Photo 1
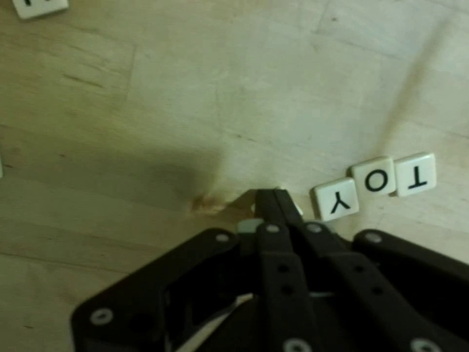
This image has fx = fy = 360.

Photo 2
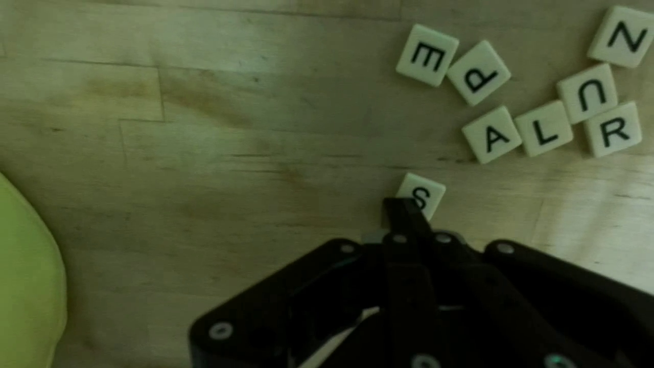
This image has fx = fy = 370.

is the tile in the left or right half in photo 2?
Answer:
Right.
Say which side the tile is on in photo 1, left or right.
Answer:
Right.
